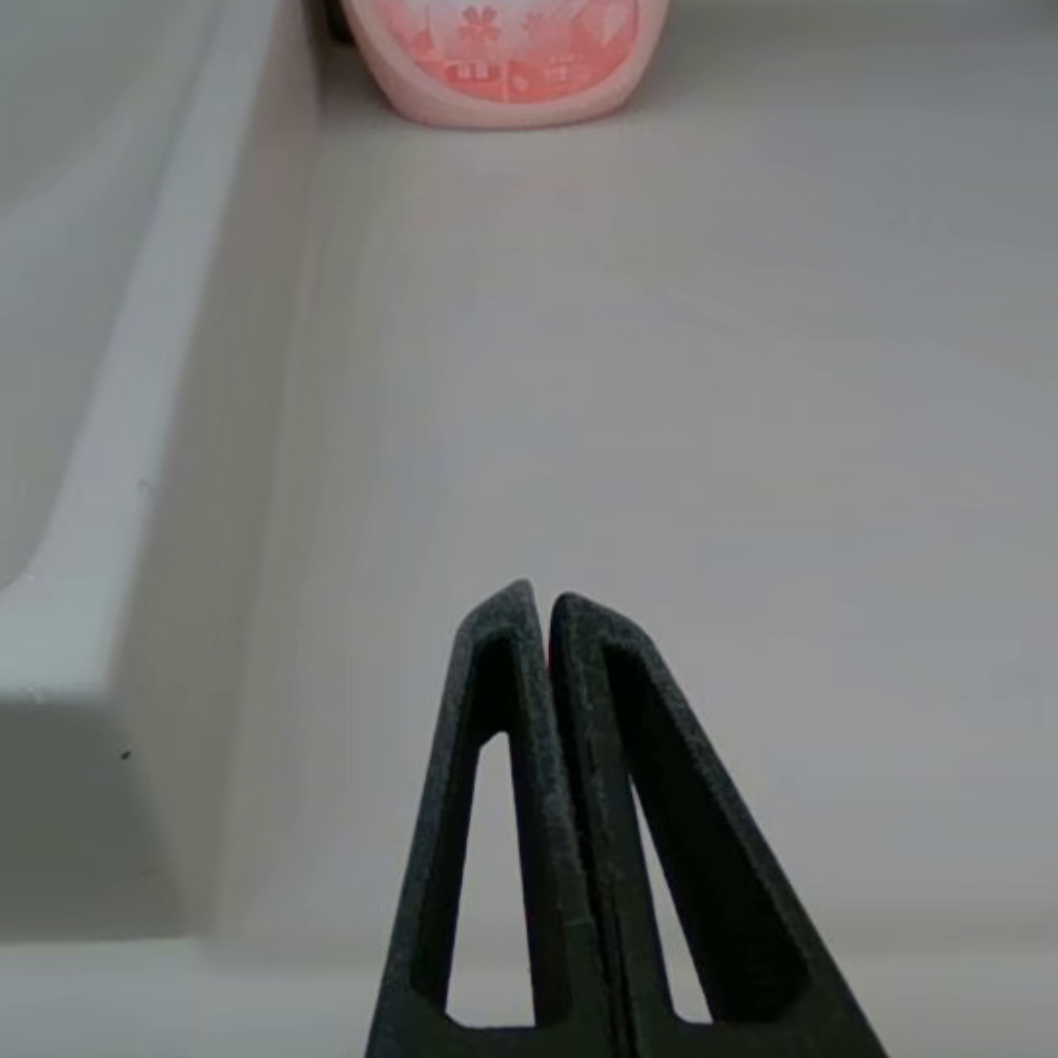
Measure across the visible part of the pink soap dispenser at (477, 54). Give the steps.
Actual size ~ 9.0 cm
Endpoints: (362, 54), (652, 54)
Size in the image = 652 - 362 = 290 px
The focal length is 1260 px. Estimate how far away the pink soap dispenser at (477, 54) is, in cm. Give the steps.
Depth = focal length * actual size / size in the image = 1260 * 9.0 / 290 = 39.1 cm
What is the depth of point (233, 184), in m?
0.269
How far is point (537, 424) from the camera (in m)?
0.295
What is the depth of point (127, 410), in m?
0.208
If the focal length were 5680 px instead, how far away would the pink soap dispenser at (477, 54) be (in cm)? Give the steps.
Depth = focal length * actual size / size in the image = 5680 * 9.0 / 290 = 176.3 cm
